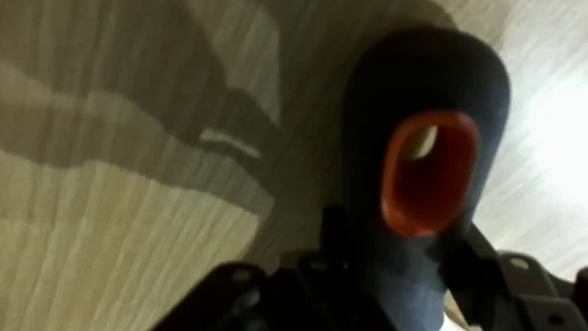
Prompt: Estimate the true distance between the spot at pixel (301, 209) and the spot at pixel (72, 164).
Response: 7.3 centimetres.

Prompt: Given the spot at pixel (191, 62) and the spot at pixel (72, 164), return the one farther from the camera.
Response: The spot at pixel (72, 164).

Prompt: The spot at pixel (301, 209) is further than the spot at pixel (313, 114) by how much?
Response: 2.9 centimetres.

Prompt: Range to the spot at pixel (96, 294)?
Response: 21.0 centimetres.

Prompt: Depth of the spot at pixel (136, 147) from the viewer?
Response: 14.9 centimetres.

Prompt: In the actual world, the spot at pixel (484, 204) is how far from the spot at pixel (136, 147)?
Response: 11.3 centimetres.

